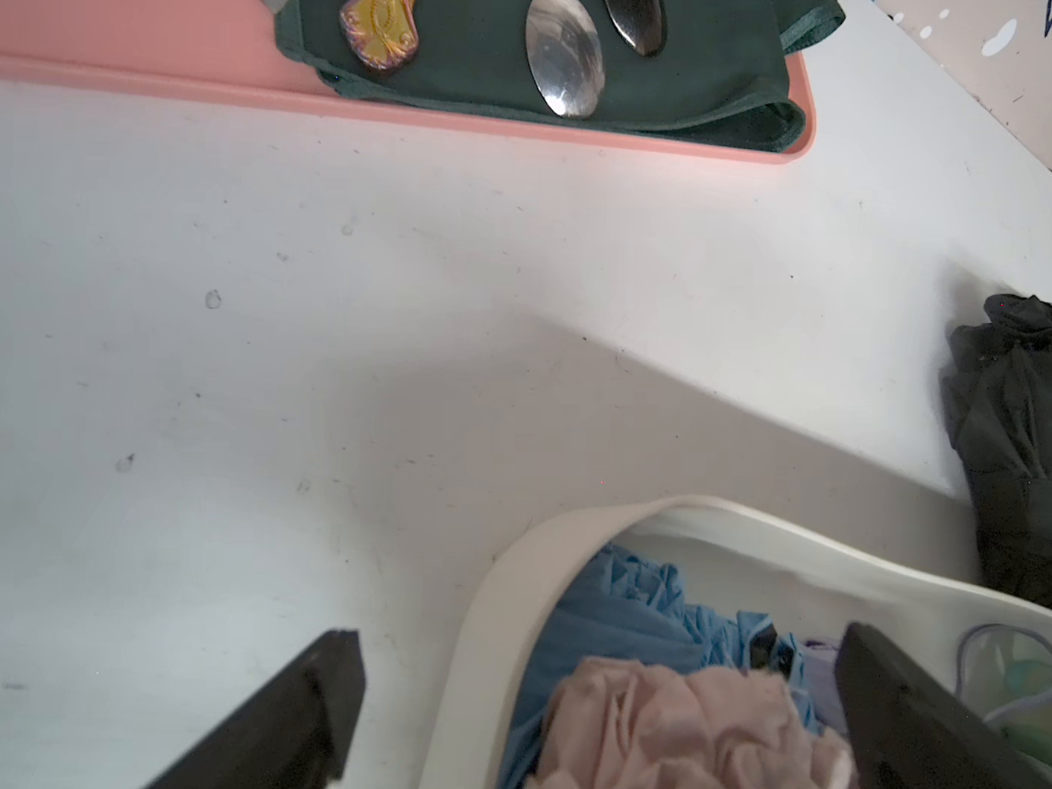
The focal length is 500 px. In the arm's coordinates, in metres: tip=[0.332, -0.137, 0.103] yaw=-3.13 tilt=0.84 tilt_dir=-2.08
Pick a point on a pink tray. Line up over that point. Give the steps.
Pink tray: at (121, 10)
Going straight down, the gripper lands at: (478, 580)
Gap right in the picture ≈ -0.118 m
Gap up in the picture ≈ 0.161 m
Picture right, in the arm's axes = (cos(yaw), sin(yaw)) = (cos(-3.13), sin(-3.13)) = (-1.000, -0.012)
Picture up, in the arm's axes = (-sin(yaw), cos(yaw)) = (0.012, -1.000)
Move = gap right × picture right + gap up × picture up = -0.118 × (-1.000, -0.012) + 0.161 × (0.012, -1.000) = (0.120, -0.160) m
Goal = tip + move = (0.332, -0.137) + (0.120, -0.160) = (0.452, -0.297) m
Length of the move = √(0.120² + (-0.160)²) = 0.200 m
Lined up to begin with (within 0.02 m)? 0.200 ≥ 0.02, so no
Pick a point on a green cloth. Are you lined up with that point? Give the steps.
Green cloth: at (752, 4)
Going straight down, the gripper lands at: (478, 580)
Gap right in the picture ≈ 0.126 m
Gap up in the picture ≈ 0.264 m
Picture right, in the arm's axes = (cos(yaw), sin(yaw)) = (cos(-3.13), sin(-3.13)) = (-1.000, -0.012)
Picture up, in the arm's axes = (-sin(yaw), cos(yaw)) = (0.012, -1.000)
Move = gap right × picture right + gap up × picture up = 0.126 × (-1.000, -0.012) + 0.264 × (0.012, -1.000) = (-0.123, -0.266) m
Goal = tip + move = (0.332, -0.137) + (-0.123, -0.266) = (0.209, -0.403) m
Length of the move = √((-0.123)² + (-0.266)²) = 0.293 m
Lined up (within 0.02 m)? 0.293 ≥ 0.02, so no
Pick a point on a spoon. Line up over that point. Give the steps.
Spoon: at (562, 44)
Going straight down, the gripper lands at: (478, 580)
Gap right in the picture ≈ 0.022 m
Gap up in the picture ≈ 0.203 m
Picture right, in the arm's axes = (cos(yaw), sin(yaw)) = (cos(-3.13), sin(-3.13)) = (-1.000, -0.012)
Picture up, in the arm's axes = (-sin(yaw), cos(yaw)) = (0.012, -1.000)
Move = gap right × picture right + gap up × picture up = 0.022 × (-1.000, -0.012) + 0.203 × (0.012, -1.000) = (-0.020, -0.203) m
Goal = tip + move = (0.332, -0.137) + (-0.020, -0.203) = (0.312, -0.340) m
Length of the move = √((-0.020)² + (-0.203)²) = 0.204 m
Lined up to begin with (within 0.02 m)? 0.204 ≥ 0.02, so no
